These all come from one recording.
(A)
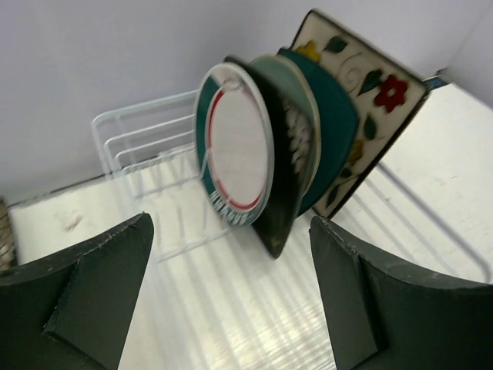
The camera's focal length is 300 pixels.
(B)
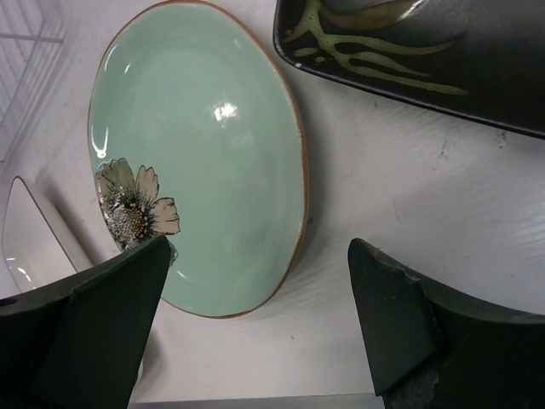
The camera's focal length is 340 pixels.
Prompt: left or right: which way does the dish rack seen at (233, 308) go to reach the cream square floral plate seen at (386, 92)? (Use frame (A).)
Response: right

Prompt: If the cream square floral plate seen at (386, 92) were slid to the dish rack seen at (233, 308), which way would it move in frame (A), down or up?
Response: down

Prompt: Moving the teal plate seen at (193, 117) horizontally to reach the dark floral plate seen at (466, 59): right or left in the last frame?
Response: right

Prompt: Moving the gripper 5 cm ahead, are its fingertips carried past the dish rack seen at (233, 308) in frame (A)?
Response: Yes

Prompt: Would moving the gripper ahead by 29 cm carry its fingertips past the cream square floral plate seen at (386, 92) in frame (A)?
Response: Yes

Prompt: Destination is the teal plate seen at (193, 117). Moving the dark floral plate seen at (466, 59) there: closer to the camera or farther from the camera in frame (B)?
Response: farther

